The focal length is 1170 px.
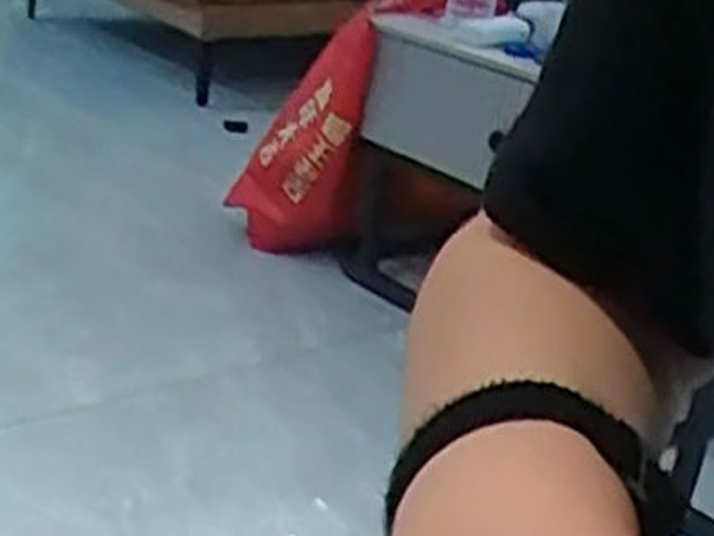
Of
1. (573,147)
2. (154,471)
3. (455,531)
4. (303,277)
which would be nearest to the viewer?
(455,531)

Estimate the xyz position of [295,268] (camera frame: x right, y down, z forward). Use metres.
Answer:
(-0.085, 0.001, 1.617)

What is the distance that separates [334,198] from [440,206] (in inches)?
8.62

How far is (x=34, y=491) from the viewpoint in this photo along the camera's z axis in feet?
3.57

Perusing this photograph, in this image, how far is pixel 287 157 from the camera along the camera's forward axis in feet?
5.14

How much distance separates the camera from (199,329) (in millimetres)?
1472

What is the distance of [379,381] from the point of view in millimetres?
1347

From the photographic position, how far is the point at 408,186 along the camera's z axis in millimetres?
1666

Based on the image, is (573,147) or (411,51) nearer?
(573,147)

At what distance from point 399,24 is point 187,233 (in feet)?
1.50

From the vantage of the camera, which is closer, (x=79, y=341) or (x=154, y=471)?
(x=154, y=471)

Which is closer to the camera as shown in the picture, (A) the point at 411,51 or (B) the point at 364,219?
(A) the point at 411,51

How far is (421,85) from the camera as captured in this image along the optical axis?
4.644 ft

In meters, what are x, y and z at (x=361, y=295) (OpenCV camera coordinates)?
(0.005, 0.037, 1.563)

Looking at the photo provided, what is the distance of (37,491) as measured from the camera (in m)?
1.09

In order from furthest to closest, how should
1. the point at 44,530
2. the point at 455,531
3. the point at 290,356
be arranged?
the point at 290,356, the point at 44,530, the point at 455,531

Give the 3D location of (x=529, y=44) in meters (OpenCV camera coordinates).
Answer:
(0.208, -0.270, 1.423)

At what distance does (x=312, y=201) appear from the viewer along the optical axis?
1561 mm

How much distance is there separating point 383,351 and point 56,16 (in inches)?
61.40

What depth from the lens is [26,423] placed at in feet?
3.91

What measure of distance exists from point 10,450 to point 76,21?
1727 mm

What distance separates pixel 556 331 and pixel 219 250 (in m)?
1.34

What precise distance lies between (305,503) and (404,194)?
652 millimetres
